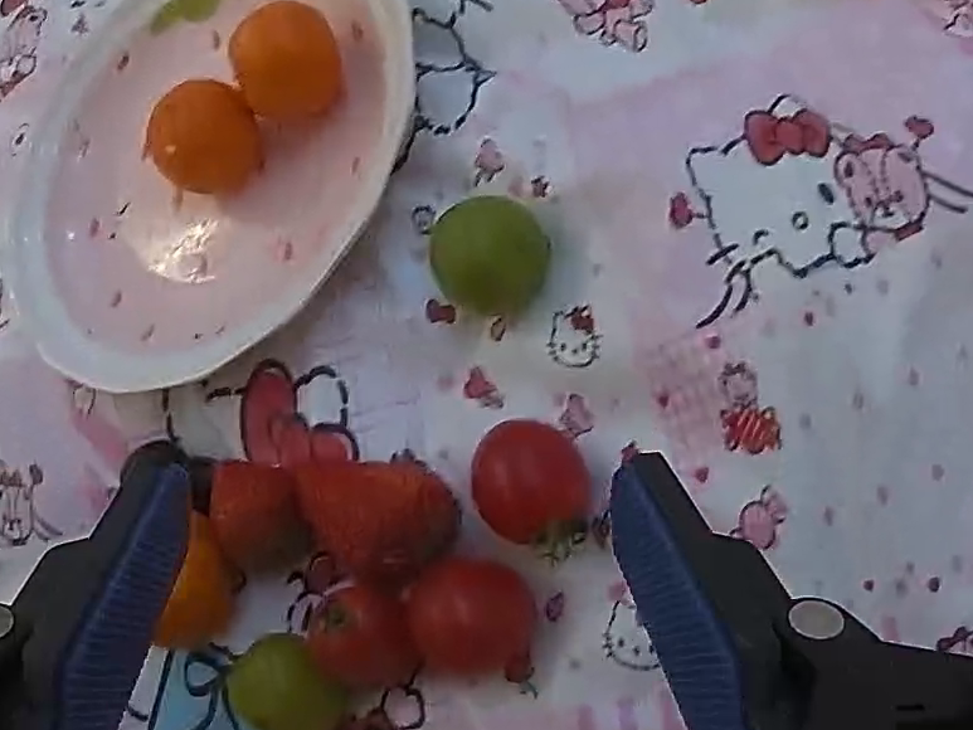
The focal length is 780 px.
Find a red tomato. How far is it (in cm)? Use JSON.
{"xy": [531, 486], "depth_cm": 17.4}
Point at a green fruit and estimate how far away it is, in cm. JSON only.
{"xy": [490, 247], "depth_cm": 20.6}
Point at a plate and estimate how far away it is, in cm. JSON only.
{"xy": [140, 281], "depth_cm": 29.9}
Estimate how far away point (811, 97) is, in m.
0.183
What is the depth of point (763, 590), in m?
0.078
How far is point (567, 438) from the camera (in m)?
0.184
